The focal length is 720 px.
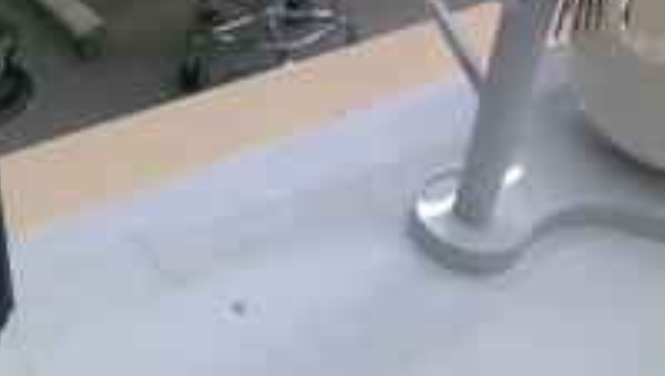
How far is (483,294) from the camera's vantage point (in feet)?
1.147

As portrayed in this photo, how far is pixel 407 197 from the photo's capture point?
0.391 metres

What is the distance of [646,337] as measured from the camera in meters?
0.339

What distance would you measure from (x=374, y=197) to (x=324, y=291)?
0.224 ft

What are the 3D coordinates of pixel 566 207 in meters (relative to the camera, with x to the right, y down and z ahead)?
(0.118, 0.009, 0.376)

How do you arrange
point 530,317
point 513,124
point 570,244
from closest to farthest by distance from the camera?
point 513,124
point 530,317
point 570,244

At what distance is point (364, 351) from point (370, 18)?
1524 millimetres

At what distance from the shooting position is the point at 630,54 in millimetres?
347

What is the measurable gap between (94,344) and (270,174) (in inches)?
5.19

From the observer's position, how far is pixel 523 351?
0.329m

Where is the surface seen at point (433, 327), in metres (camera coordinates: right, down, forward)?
(0.045, 0.062, 0.334)

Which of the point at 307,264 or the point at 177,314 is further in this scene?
the point at 307,264

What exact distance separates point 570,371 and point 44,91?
1.368 meters

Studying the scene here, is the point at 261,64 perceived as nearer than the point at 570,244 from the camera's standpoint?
No

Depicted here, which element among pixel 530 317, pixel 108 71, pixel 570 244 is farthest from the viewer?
pixel 108 71

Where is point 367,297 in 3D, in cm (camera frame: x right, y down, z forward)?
(1.5, 5.0, 34.3)

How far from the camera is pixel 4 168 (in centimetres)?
40.4

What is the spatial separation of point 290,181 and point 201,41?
1.167m

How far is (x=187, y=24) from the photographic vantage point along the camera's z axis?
65.78 inches

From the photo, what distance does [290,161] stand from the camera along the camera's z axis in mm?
405

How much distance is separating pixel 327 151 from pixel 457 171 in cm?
7.4

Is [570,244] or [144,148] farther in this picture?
[144,148]

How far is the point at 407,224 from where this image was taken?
0.378 meters
